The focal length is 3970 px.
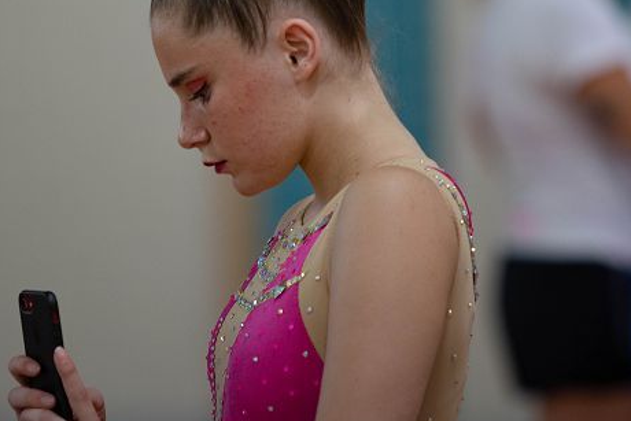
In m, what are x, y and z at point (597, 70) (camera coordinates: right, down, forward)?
(0.60, -0.30, 8.41)

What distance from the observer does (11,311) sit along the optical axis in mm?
16449

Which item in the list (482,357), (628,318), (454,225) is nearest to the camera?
(454,225)

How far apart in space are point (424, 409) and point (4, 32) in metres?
12.7

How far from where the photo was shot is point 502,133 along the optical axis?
879cm

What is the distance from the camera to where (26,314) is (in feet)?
12.5

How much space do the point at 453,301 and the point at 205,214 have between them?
12.3 meters

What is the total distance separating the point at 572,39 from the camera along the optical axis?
8.47 metres

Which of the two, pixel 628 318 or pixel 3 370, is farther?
pixel 3 370

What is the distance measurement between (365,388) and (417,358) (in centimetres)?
8

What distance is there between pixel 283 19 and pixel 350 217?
24 cm

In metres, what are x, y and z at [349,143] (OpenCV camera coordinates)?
(0.03, -0.07, 3.97)

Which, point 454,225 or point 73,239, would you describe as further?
point 73,239

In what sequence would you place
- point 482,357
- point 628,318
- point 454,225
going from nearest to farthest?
point 454,225, point 628,318, point 482,357

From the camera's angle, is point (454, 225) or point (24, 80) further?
point (24, 80)

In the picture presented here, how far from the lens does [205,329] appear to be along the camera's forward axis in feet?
52.7

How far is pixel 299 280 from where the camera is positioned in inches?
152

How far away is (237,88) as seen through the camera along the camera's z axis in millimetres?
3851

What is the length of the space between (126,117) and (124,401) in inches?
46.4

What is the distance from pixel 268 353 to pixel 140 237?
40.9 ft

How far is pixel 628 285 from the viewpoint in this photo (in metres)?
8.55

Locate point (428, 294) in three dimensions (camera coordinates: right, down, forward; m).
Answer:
(0.10, 0.08, 3.63)

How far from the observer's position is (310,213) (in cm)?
411
